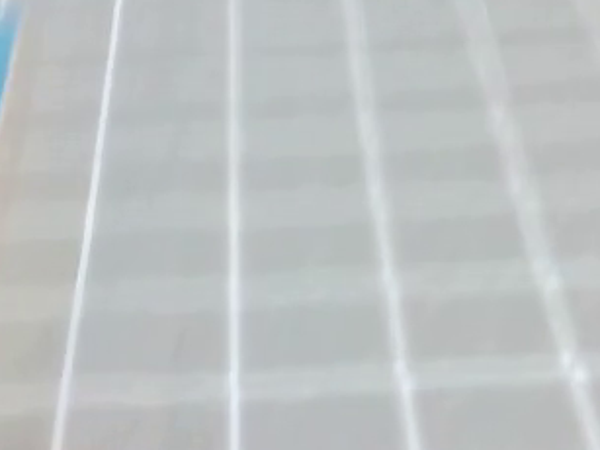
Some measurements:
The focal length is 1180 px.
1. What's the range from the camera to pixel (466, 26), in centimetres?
Around 48.0 centimetres.
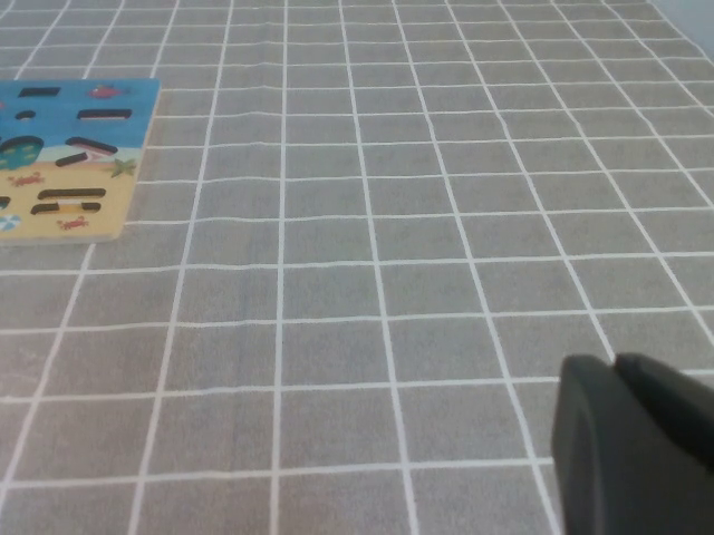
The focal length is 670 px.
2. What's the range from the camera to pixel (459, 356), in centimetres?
Around 29.0 centimetres.
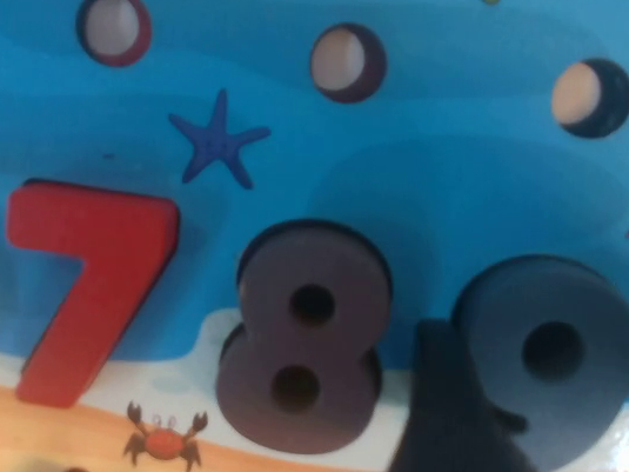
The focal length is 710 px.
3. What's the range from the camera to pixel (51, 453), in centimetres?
Around 13.5 centimetres.
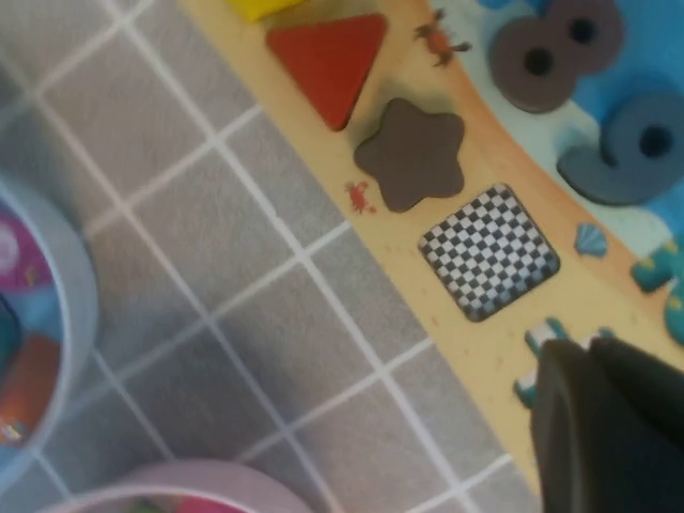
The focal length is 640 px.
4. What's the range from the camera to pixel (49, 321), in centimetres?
Around 22.4 centimetres.
